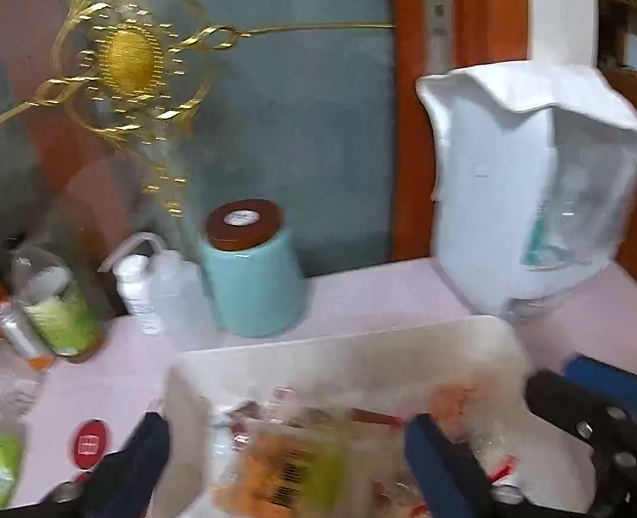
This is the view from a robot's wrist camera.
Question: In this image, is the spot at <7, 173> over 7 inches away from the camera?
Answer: Yep

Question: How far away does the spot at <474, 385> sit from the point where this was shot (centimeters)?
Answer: ~32.3 centimeters

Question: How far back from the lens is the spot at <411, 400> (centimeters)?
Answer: ~33.8 centimeters

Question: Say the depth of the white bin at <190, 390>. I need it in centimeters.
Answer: ~30.9 centimeters

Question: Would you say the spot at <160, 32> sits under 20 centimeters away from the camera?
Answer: Nope

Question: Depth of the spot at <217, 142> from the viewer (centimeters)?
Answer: ~40.4 centimeters

